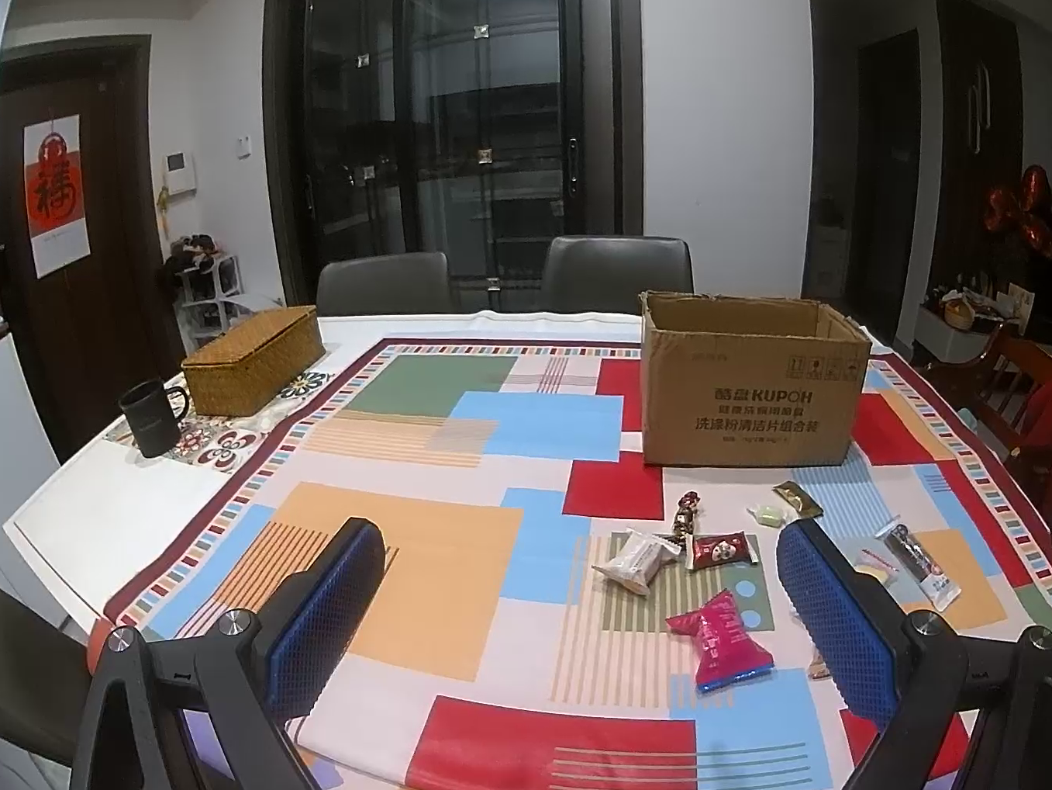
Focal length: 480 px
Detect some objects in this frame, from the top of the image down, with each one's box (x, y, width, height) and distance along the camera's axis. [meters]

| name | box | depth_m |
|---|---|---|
| black chair | [542, 236, 152, 78] | 1.184 |
| black chair | [316, 251, 141, 66] | 1.061 |
| cardboard box | [641, 293, 230, 173] | 0.444 |
| brown woven basket | [183, 307, 140, 110] | 0.582 |
| brown candy packet | [773, 480, 51, 39] | 0.417 |
| brown candy packet | [660, 491, 40, 54] | 0.400 |
| white candy wrapper | [747, 505, 43, 23] | 0.410 |
| white candy wrapper | [875, 518, 86, 95] | 0.296 |
| white candy wrapper | [594, 529, 87, 67] | 0.358 |
| red snack packet | [686, 532, 71, 38] | 0.368 |
| red snack packet | [666, 590, 108, 103] | 0.272 |

